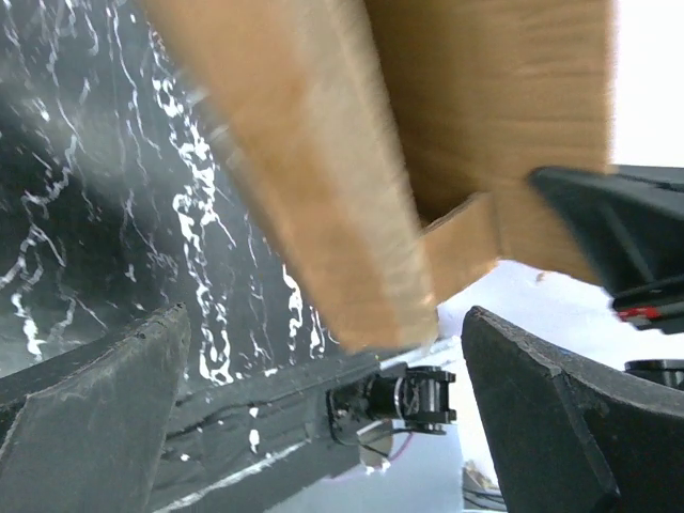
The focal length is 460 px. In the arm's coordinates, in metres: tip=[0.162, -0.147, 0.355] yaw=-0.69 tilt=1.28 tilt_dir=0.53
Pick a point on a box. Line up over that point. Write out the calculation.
Box: at (336, 160)
Where the gripper would land: (5, 347)
Error right in the image ≈ 0.032 m
Error up in the image ≈ 0.073 m
Image right, in the arm's axes = (cos(yaw), sin(yaw)) = (cos(-0.69), sin(-0.69)) = (0.771, -0.637)
Image up, in the arm's axes = (-sin(yaw), cos(yaw)) = (0.637, 0.771)
Move = error right × image right + error up × image up = 0.032 × (0.771, -0.637) + 0.073 × (0.637, 0.771) = (0.071, 0.036) m
New position = tip + move = (0.162, -0.147) + (0.071, 0.036) = (0.233, -0.111) m
Length of the move = √(0.071² + 0.036²) = 0.080 m
Lined up before the move (within 0.02 m)? 0.080 ≥ 0.02, so no
